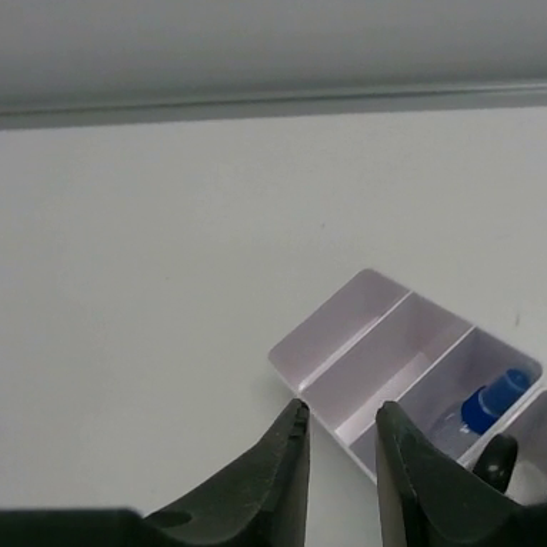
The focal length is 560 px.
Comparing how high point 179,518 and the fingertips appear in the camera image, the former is lower.
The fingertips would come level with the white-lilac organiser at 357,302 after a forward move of 19.0 cm.
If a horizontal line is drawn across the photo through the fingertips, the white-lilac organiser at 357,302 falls above it.
